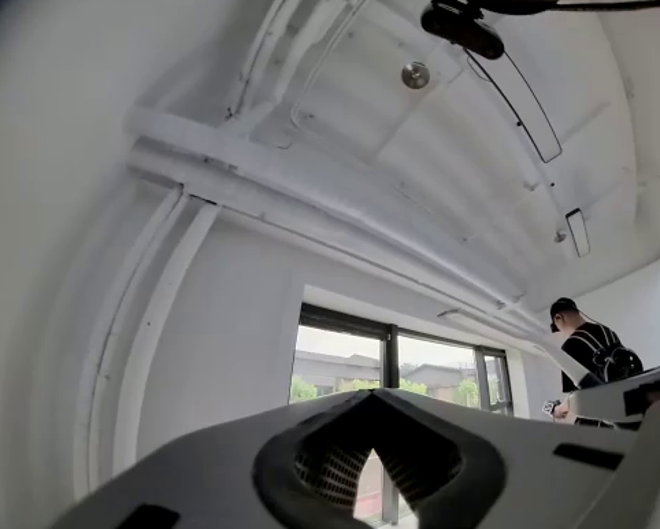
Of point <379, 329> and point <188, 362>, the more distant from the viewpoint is point <379, 329>.
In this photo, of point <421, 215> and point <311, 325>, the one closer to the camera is point <311, 325>.
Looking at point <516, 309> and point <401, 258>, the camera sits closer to point <401, 258>.
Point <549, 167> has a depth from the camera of 1.46 metres.
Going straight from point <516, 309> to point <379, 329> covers 1.63 metres.
